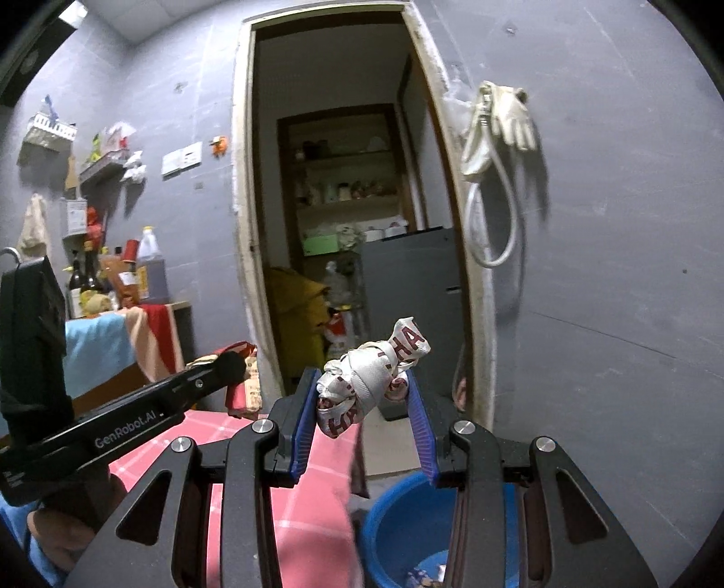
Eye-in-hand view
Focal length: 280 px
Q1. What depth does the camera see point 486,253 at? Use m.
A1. About 0.803 metres from the camera.

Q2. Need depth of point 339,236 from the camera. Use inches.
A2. Close to 78.2 inches.

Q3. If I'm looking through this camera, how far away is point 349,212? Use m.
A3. I'd estimate 2.052 metres.

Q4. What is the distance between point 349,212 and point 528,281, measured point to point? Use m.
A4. That's roughly 1.575 metres.

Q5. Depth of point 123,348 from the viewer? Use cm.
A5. It's roughly 45.8 centimetres from the lens.

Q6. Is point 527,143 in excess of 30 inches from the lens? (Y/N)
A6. N

